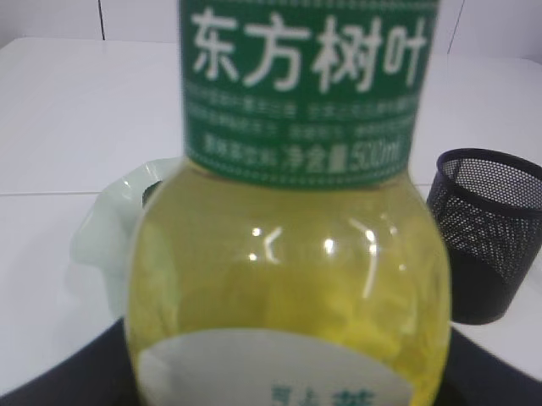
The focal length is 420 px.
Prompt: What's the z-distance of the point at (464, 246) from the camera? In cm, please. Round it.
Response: 28

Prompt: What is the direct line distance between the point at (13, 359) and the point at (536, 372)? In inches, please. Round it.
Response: 13

